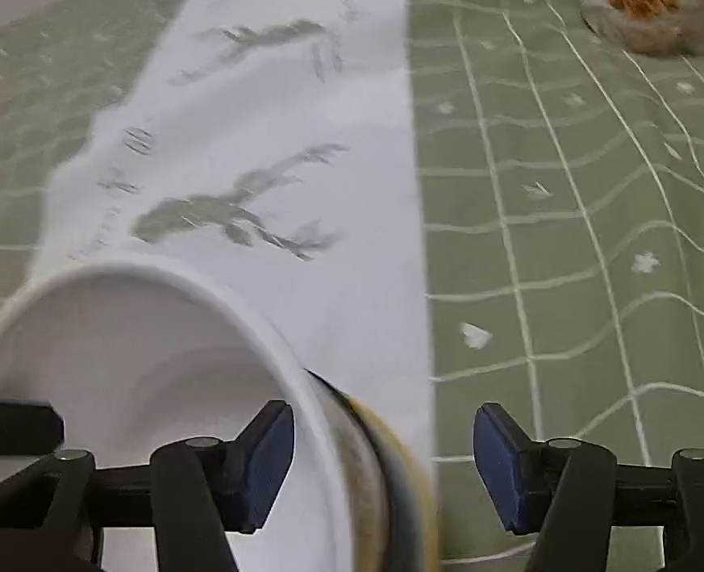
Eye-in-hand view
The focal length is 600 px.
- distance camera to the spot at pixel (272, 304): 13.6 inches
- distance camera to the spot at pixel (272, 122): 18.5 inches
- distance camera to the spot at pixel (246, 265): 14.6 inches
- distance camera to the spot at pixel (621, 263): 11.1 inches
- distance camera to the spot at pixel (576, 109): 15.8 inches
